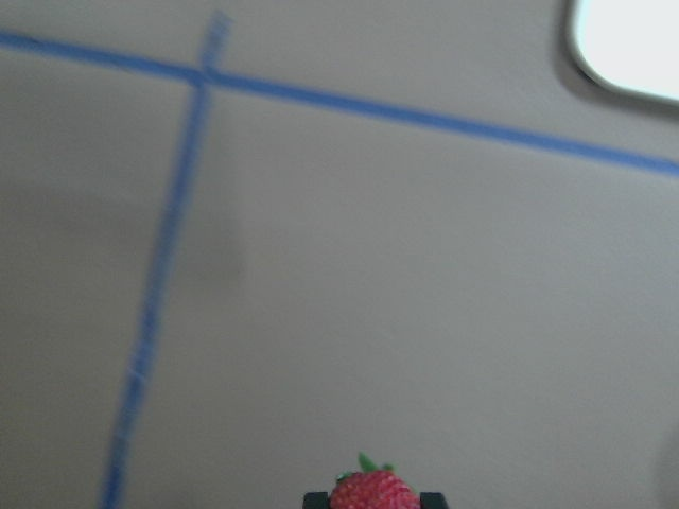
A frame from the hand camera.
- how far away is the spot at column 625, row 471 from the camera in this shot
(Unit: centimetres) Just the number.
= 31.3
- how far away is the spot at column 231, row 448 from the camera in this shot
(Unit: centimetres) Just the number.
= 28.8
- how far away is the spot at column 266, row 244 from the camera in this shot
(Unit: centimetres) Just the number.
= 29.3
